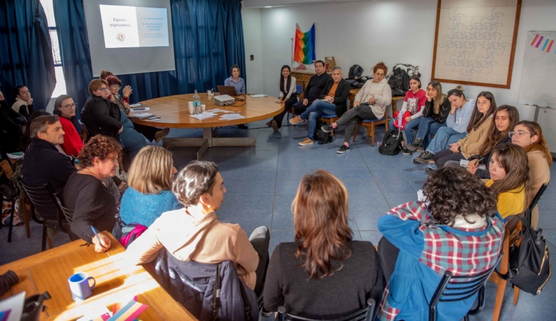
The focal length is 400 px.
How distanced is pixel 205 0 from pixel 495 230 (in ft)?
24.0

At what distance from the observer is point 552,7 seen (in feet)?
15.8

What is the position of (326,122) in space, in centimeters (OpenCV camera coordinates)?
(72, -57, 591)

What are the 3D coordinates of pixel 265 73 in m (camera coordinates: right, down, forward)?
(-0.30, -2.03, 9.23)

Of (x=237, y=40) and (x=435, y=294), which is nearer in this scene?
(x=435, y=294)

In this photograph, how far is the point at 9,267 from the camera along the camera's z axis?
5.81 feet

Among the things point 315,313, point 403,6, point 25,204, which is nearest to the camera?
point 315,313

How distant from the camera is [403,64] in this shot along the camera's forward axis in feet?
21.6

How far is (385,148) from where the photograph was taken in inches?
209

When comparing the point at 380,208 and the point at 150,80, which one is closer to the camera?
the point at 380,208

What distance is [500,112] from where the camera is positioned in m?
3.49

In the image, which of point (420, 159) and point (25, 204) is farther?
point (420, 159)

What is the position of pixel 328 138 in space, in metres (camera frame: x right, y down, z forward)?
(0.73, -0.32, 5.77)

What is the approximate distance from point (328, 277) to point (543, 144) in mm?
2240

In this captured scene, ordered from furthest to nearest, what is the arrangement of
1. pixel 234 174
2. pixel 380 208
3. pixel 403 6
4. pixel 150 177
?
pixel 403 6 → pixel 234 174 → pixel 380 208 → pixel 150 177

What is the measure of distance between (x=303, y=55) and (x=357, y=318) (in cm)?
715

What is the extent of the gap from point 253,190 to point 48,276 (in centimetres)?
255

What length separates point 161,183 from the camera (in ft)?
7.04

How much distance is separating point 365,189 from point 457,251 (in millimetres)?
2536

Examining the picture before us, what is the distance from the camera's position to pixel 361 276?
4.88 ft

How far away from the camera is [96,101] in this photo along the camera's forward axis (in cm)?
426

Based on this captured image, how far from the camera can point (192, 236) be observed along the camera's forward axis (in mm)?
1606

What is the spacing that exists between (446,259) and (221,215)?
2312 mm
